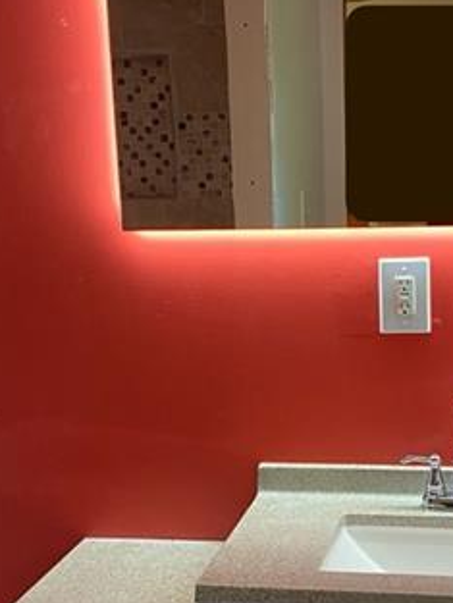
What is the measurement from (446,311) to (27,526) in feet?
3.12

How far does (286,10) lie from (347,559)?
0.99 metres

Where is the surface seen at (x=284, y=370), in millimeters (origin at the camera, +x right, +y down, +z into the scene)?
(111, 133, 2065)

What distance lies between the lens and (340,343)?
6.68ft

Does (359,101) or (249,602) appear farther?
(359,101)

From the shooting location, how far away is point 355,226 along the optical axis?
199 cm

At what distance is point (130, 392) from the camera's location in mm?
2140

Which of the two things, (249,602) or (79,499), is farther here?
(79,499)

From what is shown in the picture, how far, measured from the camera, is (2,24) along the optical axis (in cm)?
213

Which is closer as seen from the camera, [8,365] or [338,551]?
[338,551]

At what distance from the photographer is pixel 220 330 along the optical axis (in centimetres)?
208

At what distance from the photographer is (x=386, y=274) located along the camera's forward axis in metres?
1.98

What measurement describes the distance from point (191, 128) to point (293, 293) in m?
0.36

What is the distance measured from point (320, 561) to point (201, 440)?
1.60 ft

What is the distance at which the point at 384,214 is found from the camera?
1.97 metres

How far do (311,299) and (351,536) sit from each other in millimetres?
450

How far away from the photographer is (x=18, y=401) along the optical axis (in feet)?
7.20

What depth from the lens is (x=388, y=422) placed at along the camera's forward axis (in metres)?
2.03

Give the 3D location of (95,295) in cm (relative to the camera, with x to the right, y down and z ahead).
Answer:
(-25, -1, 214)

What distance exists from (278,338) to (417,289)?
0.92 ft

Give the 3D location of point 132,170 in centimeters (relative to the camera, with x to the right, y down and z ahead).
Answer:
(-18, -24, 207)
